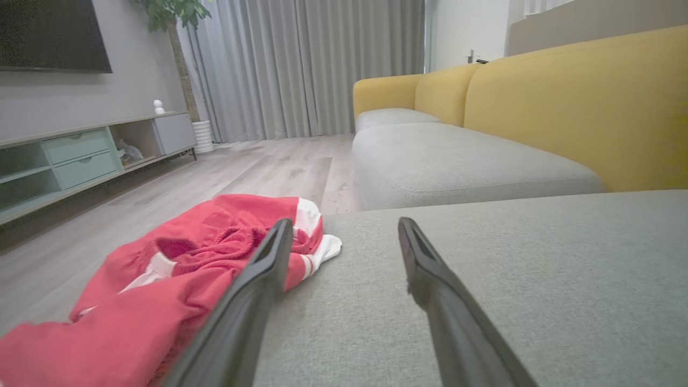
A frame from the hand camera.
Looking through the camera, the spot at pixel (116, 36) is about 215.4cm away.
The spot at pixel (362, 367) sits 19.1cm from the camera.
The real-world distance between the spot at pixel (123, 325) and the spot at pixel (137, 142) is approximately 267.7cm.
The estimated depth of the spot at pixel (539, 343) from the camera is 19.2cm.
The spot at pixel (429, 61) and the spot at pixel (116, 36) are 312.2cm apart.
